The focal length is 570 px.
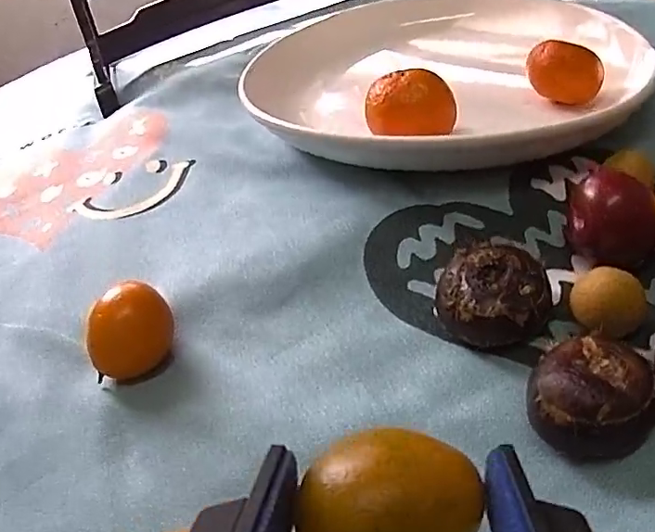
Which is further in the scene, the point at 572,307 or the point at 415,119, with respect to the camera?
the point at 415,119

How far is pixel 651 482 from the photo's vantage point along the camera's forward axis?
141 millimetres

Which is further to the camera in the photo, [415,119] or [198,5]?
[198,5]

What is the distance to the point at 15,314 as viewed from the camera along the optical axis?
25.8cm

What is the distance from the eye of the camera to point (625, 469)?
0.484 ft

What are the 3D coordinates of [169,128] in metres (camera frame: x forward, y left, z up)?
(0.379, 0.111, 0.096)

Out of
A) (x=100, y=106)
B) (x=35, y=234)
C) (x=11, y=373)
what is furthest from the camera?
(x=100, y=106)

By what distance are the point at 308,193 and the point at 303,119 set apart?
0.08m

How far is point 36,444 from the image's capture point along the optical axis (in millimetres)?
199

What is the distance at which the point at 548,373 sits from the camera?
158 millimetres

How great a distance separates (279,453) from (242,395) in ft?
0.30

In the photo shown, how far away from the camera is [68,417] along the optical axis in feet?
0.68

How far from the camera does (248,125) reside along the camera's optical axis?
1.189ft

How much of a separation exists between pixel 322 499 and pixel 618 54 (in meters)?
0.34

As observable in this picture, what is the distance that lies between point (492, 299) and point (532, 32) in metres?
0.29

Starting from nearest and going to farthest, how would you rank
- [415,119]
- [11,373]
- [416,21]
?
1. [11,373]
2. [415,119]
3. [416,21]

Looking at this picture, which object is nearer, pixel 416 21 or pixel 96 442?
pixel 96 442

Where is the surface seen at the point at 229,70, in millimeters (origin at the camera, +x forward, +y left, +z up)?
(432, 80, 155)

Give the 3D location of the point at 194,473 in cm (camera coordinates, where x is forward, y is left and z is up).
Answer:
(18.0, 4.6, -6.9)

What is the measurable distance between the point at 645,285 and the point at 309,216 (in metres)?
0.15

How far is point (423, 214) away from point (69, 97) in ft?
1.39

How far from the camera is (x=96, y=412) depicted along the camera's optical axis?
0.21 meters

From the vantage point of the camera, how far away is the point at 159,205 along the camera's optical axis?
12.32 inches
